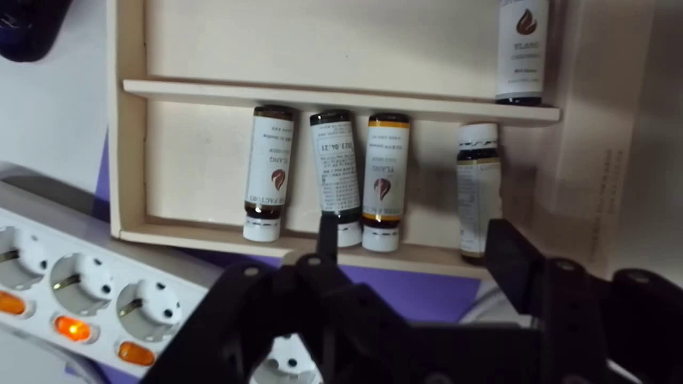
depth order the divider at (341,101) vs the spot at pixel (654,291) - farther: divider at (341,101)
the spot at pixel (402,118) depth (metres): 0.224
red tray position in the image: not in frame
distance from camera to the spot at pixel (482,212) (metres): 0.218
